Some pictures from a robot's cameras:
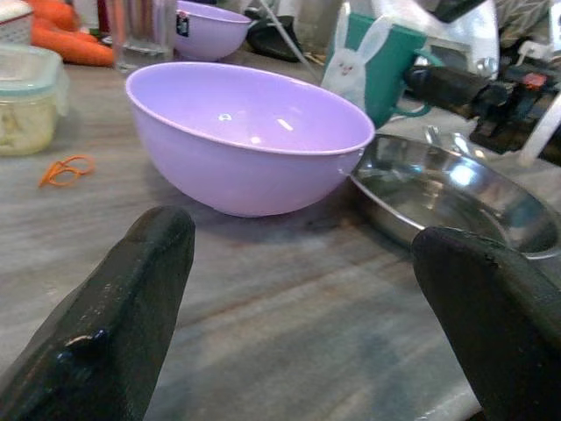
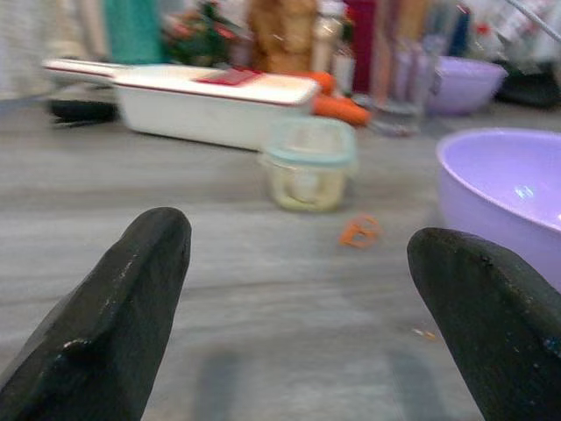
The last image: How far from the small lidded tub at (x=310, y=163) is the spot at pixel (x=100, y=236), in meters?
0.145 m
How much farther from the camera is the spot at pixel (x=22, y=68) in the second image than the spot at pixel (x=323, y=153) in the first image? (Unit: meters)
0.462 m
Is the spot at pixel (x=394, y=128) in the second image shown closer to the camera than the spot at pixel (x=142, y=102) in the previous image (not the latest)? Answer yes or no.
no
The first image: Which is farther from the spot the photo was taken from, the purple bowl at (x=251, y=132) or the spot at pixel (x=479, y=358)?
the purple bowl at (x=251, y=132)
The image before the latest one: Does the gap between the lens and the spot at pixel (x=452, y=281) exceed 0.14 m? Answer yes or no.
no
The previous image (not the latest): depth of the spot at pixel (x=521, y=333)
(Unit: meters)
0.063 m
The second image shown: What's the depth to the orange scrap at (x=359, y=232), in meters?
0.240 m
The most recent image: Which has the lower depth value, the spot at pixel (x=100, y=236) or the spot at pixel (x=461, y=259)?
the spot at pixel (x=461, y=259)
